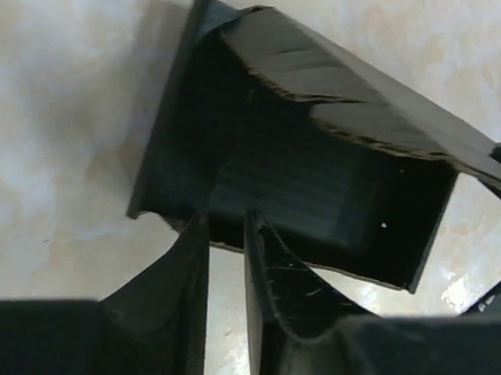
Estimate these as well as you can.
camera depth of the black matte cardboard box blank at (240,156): 7.9 inches
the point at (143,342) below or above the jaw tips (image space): below
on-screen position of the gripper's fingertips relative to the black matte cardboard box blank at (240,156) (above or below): below
